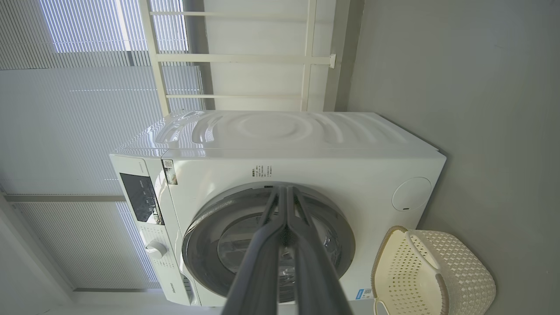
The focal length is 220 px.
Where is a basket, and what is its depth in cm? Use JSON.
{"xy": [444, 272], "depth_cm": 37.7}
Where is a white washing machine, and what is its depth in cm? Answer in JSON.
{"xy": [201, 167], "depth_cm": 47.2}
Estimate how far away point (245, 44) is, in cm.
112.6
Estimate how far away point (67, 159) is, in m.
1.41
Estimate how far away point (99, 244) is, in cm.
177.9
